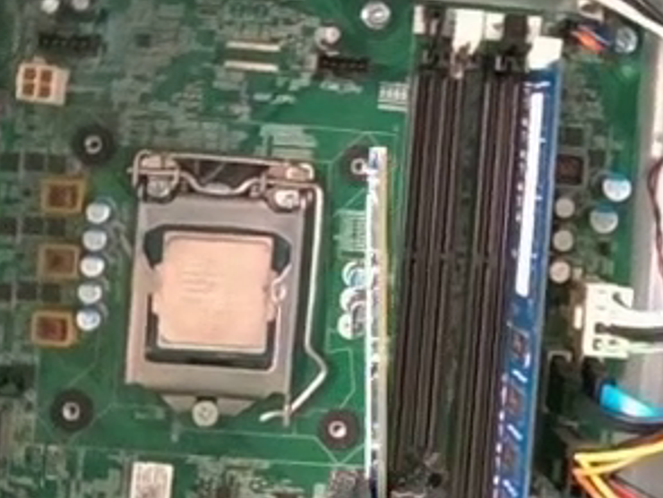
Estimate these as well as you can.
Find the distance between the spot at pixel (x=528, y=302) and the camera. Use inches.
9.3
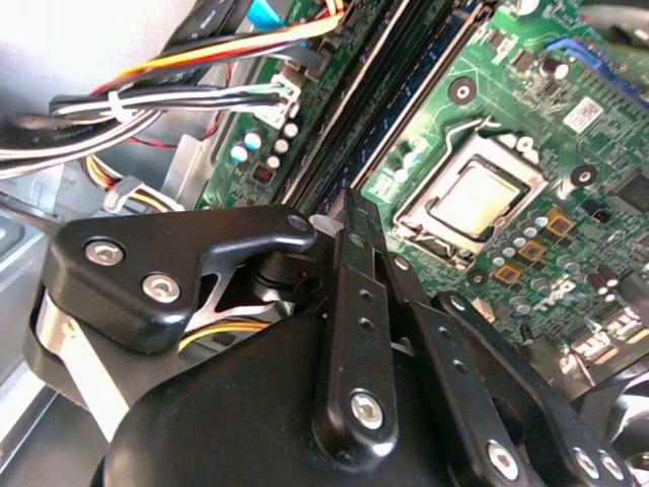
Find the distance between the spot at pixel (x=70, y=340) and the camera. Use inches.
2.9
